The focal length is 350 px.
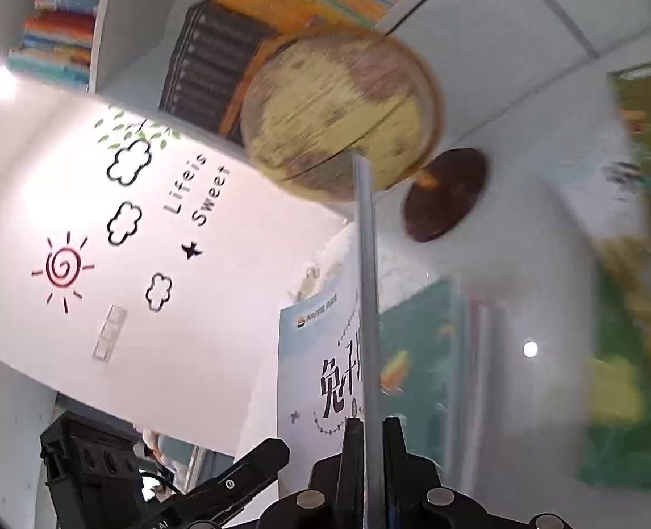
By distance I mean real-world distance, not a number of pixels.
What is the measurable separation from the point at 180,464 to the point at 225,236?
3.823 feet

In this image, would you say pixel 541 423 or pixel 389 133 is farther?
pixel 389 133

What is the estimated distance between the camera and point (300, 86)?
0.872 ft

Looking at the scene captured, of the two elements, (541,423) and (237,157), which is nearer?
(541,423)

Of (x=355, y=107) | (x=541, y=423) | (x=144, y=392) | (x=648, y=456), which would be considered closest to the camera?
(x=648, y=456)

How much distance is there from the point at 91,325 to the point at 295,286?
1109 mm

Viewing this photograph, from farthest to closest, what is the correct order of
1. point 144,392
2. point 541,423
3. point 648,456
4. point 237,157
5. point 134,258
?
point 134,258, point 144,392, point 237,157, point 541,423, point 648,456

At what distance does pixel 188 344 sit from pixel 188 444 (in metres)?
0.49

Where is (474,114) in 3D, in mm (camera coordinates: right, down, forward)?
(180, -202, 393)

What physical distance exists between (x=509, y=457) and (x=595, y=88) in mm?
350

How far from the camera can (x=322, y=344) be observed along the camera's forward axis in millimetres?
194

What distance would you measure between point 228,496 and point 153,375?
1.40m

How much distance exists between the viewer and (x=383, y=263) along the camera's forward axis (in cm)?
45.5

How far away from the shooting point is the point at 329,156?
288 mm

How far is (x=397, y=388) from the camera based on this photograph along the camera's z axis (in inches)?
10.05

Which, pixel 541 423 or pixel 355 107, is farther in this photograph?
pixel 355 107

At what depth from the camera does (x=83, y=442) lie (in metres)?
0.16

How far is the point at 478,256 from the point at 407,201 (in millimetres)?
155

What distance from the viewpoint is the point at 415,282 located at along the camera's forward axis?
369mm

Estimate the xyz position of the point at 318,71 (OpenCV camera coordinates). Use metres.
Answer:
(-0.010, -0.163, 0.262)

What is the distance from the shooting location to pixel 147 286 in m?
1.47

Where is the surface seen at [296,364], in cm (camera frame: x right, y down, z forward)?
(-1.9, 6.2, 21.1)

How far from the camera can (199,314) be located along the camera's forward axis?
153.3 cm
